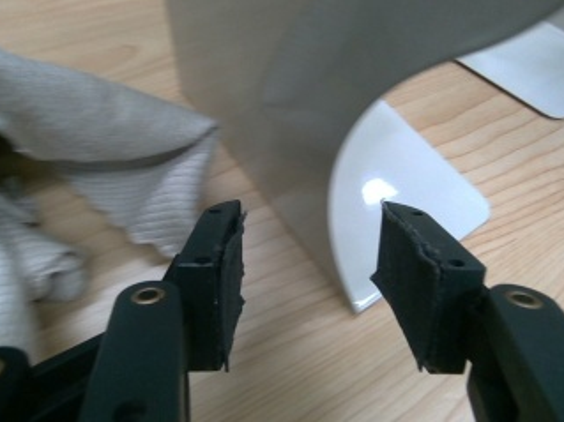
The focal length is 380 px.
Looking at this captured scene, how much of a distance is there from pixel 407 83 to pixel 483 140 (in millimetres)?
50

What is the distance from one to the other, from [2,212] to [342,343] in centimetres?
12.7

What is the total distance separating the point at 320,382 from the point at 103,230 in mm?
99

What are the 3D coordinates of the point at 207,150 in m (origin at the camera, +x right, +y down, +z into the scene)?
(-0.029, -0.024, 0.150)

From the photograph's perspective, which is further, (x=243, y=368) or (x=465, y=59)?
(x=465, y=59)

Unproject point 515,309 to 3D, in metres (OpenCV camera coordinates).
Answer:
(0.038, 0.016, 0.063)

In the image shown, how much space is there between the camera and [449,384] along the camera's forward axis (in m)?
0.132

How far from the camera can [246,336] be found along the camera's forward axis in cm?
13.3

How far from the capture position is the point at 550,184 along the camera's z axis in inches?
7.16

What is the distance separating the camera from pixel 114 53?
0.200 m

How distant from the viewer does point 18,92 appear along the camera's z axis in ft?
0.380

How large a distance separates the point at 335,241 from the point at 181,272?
0.094 meters

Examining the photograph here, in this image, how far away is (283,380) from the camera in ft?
0.417

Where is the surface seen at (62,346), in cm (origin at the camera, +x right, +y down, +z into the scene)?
(-7.3, 4.5, 12.5)

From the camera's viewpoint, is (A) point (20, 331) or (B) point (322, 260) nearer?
(A) point (20, 331)

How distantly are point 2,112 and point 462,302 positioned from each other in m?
0.140

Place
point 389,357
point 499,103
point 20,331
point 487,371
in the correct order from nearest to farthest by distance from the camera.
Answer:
point 487,371 < point 20,331 < point 389,357 < point 499,103

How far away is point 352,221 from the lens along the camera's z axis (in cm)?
16.1

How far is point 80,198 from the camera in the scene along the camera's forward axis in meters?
0.154

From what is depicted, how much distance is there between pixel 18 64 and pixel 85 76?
0.018 metres

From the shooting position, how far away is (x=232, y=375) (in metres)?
0.126

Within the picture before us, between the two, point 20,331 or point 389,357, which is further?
point 389,357

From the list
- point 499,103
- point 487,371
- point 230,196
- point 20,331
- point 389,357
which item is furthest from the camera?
point 499,103
